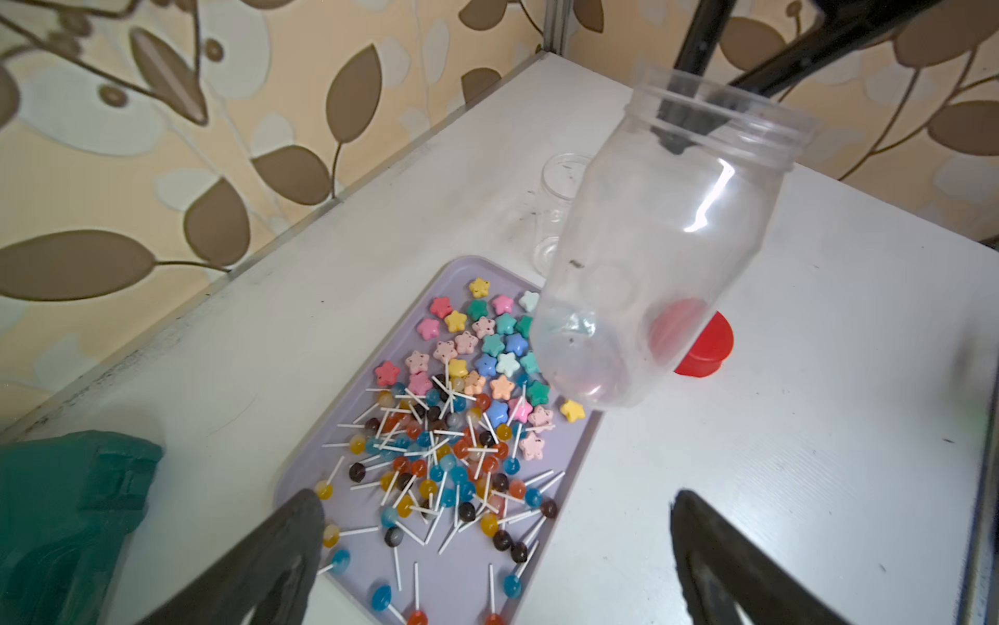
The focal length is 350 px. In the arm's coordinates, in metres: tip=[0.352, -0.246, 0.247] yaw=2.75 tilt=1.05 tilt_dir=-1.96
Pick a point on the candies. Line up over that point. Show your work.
Candies: at (459, 423)
Where the gripper would land: (500, 539)
Gap right in the image ≈ -0.038 m
Gap up in the image ≈ 0.088 m
Image right, in the arm's axes = (cos(yaw), sin(yaw)) = (cos(2.75), sin(2.75)) = (-0.924, 0.382)
Image up, in the arm's axes = (-sin(yaw), cos(yaw)) = (-0.382, -0.924)
Move = gap right × image right + gap up × image up = -0.038 × (-0.924, 0.382) + 0.088 × (-0.382, -0.924) = (0.001, -0.096) m
Goal = tip + move = (0.352, -0.246) + (0.001, -0.096) = (0.353, -0.342) m
Length of the move = √(0.001² + (-0.096)²) = 0.096 m
Lined up before the move (within 0.02 m)? 0.096 ≥ 0.02, so no
